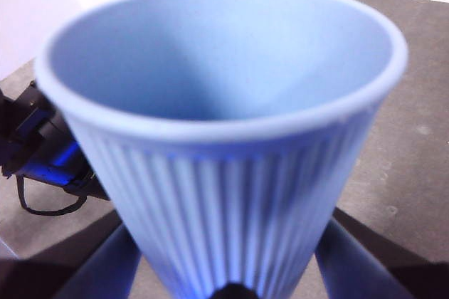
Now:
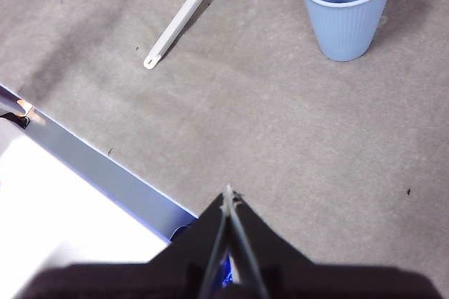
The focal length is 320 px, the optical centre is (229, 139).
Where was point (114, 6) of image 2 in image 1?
hidden
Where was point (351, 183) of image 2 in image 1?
out of view
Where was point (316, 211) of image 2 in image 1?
out of view
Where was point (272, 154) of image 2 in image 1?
out of view
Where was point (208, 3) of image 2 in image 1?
hidden
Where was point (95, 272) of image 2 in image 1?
on the gripper
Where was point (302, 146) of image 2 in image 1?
out of view
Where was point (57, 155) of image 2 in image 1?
out of view
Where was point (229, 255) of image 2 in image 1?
on the gripper
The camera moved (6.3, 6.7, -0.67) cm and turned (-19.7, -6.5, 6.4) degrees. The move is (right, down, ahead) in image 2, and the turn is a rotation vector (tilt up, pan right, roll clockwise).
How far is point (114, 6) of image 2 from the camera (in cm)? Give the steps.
In image 1: hidden, so can't triangulate
Depth by eye ≈ 51.1 cm
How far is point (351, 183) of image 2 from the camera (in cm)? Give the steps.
In image 1: out of view, so can't triangulate
Depth by eye ≈ 32.3 cm
